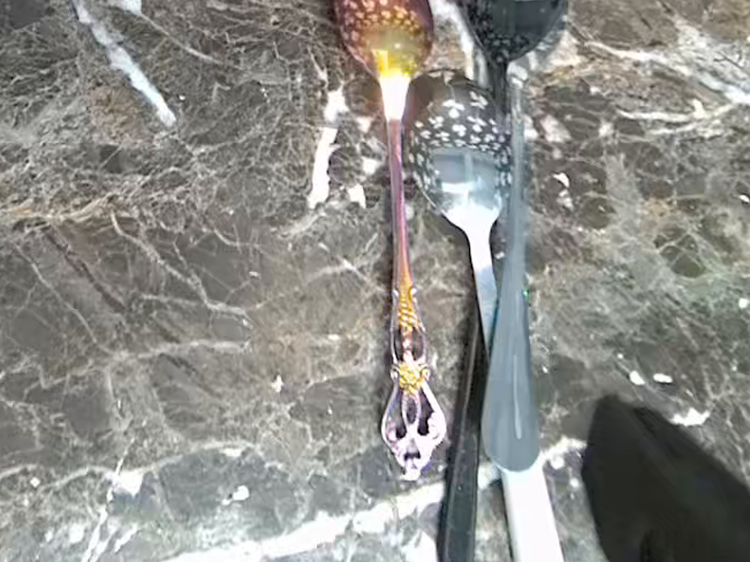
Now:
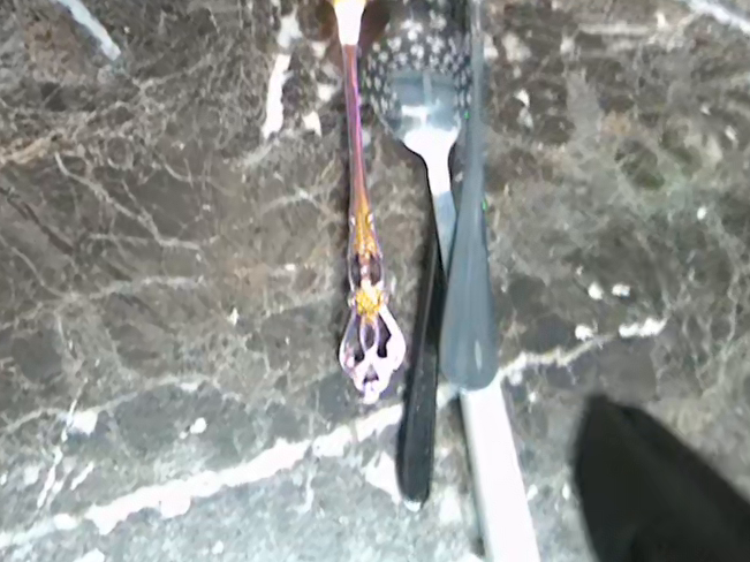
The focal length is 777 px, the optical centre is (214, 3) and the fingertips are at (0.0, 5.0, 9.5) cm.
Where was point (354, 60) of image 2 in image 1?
[398, 135]
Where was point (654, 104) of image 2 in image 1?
[693, 191]
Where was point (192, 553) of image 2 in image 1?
out of view
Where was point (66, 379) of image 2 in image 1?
[113, 438]
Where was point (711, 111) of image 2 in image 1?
out of view
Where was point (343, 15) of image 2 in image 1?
[389, 92]
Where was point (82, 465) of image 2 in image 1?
[126, 527]
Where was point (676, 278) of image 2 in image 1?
[719, 368]
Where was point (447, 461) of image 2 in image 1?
[488, 545]
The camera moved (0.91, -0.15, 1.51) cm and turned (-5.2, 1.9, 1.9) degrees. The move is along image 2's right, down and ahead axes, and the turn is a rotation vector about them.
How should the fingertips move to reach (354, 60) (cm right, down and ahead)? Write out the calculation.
In image 1: (398, 135)
Lens distortion: small
Corrected for the turn = (398, 135) rotated by (5.2, -1.9, -1.9) degrees = (372, 57)
Parallax in x = 372 - 354 = 18 px
Pixels from centre = 372 - 214 = 158 px
Depth = (focal length * move right - pixels from centre * move ahead) / parallax = (777 * 0.91 - 158 * 1.51) / 18 = (707.07 - 238.58) / 18 = 468.49 / 18 = 26.0 cm
Right of the camera = (x - centre x) * depth / focal length = (354 - 214) * 26.0 / 777 = 4.7 cm
Down from the camera = (y - centre y) * depth / focal length = (60 - 3) * 26.0 / 777 = 1.9 cm
Offset = (right, down, depth) - fingertips = (4.7, 1.9, 26.0) - (0.0, 5.0, 9.5) = (4.7, -3.1, 16.5) cm
Between the fingers? no
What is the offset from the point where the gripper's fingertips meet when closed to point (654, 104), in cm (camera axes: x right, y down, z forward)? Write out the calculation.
In image 1: (693, 191)
Lens distortion: small
Corrected for the turn = (693, 191) rotated by (5.2, -1.9, -1.9) degrees = (655, 100)
Parallax in y = 100 - 104 = -4 px, too small to triangulate
Depth by eye ≈ 27.8 cm
Right of the camera ≈ 15.8 cm
Down from the camera ≈ 3.4 cm
Offset = (right, down, depth) - fingertips = (15.8, 3.4, 27.8) - (0.0, 5.0, 9.5) = (15.8, -1.6, 18.3) cm
Between the fingers? no
